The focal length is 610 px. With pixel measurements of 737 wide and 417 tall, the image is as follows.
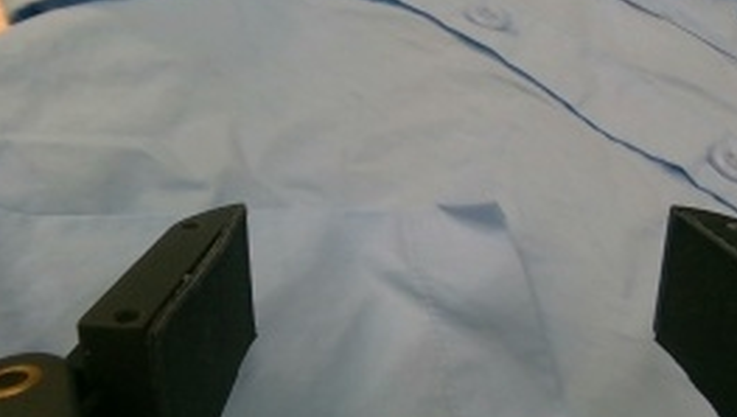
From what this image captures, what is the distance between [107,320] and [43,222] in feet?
0.217

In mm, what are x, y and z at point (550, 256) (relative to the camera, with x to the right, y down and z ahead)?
(42, 11, 137)

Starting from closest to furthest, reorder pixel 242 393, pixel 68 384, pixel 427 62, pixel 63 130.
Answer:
pixel 68 384 < pixel 242 393 < pixel 63 130 < pixel 427 62

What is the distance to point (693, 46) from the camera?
0.573ft

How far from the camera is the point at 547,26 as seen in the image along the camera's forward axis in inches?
6.90

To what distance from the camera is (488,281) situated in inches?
5.27

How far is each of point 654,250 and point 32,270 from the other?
12.7 centimetres

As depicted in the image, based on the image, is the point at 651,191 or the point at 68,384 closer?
the point at 68,384

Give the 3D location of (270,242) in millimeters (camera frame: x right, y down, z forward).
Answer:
(-22, 7, 137)

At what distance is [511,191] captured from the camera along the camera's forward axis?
0.146 meters

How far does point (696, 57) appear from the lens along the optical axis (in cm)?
17.2

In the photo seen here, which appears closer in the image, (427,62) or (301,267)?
(301,267)

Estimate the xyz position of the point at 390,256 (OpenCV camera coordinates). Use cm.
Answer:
(0.5, 1.1, 13.7)

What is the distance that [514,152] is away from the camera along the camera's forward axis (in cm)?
15.2

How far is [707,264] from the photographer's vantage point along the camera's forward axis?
3.26 inches

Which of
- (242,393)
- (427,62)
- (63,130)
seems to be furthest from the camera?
(427,62)

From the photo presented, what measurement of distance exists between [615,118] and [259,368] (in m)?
0.110

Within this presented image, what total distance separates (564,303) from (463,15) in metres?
0.090

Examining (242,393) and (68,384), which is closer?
(68,384)

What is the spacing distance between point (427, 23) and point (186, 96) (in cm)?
7.0

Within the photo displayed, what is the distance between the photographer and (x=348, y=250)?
0.449 feet

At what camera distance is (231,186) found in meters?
0.143
